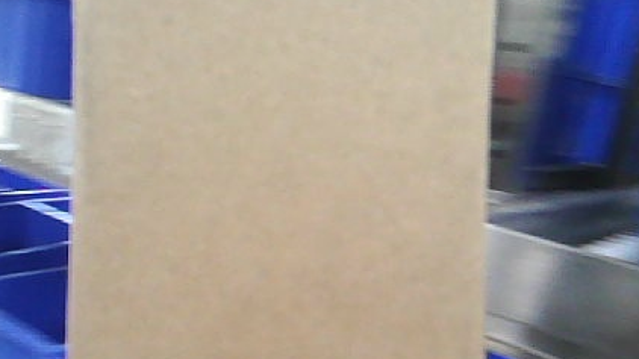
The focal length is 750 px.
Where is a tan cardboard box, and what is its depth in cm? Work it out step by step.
Location: (277, 261)
Edges: (72, 254), (482, 262)
Apparent size = √((482 − 72)² + (262 − 254)²) = 410 px
Physical size ≈ 4.6 cm
Depth = focal length × physical size / apparent size = 750 × 4.6 / 410 = 8.4 cm
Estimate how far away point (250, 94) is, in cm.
8.3
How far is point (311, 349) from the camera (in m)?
0.083
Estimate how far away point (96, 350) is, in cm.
8.3
